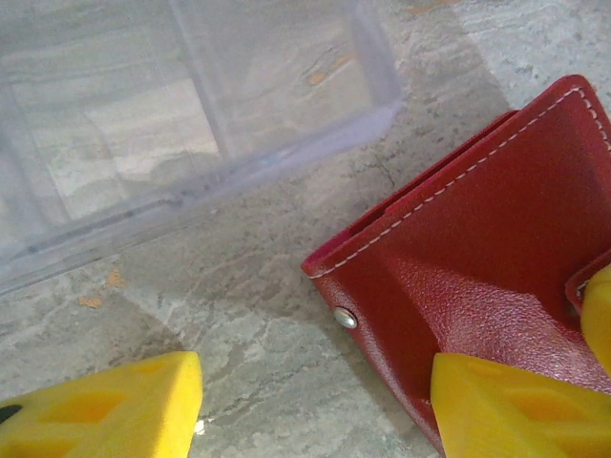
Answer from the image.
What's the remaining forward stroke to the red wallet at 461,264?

Around 0.3in forward.

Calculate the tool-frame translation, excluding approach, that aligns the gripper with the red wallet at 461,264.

Go 1.4in right and 1.0in up.

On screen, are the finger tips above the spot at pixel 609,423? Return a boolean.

True.

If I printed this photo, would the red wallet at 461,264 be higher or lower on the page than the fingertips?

In the photo, the red wallet at 461,264 appears higher than the fingertips.

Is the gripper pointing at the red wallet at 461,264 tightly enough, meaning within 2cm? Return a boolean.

false

